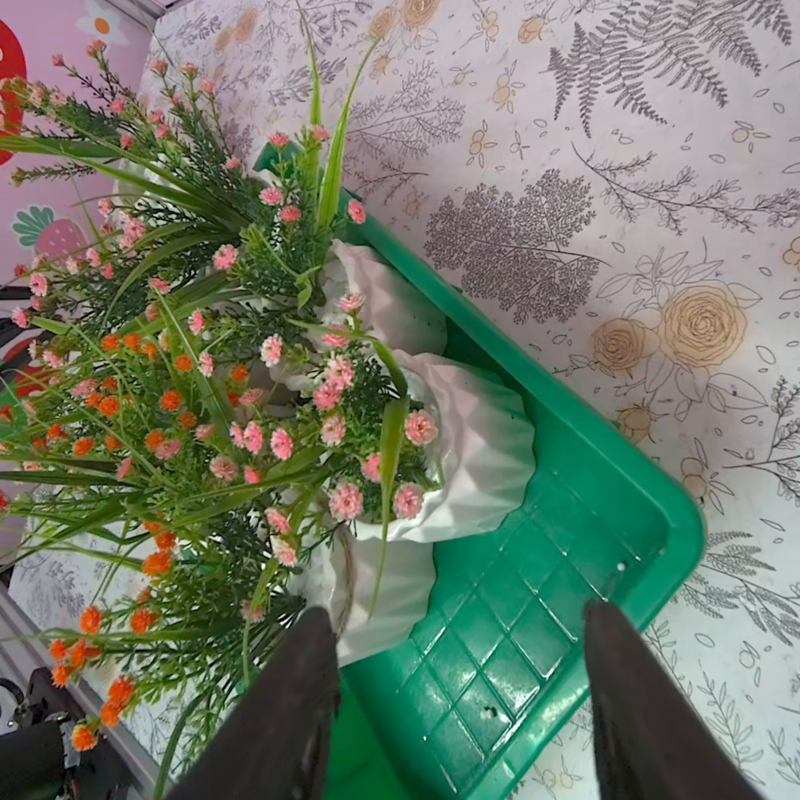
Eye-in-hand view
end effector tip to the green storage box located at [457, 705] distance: 24.1 cm
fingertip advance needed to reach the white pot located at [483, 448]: 14.0 cm
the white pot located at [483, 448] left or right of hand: right
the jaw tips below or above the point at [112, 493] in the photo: below
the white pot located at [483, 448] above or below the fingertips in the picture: above
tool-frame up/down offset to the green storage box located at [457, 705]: down: 21.2 cm
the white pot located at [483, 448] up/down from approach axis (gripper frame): down: 6.7 cm
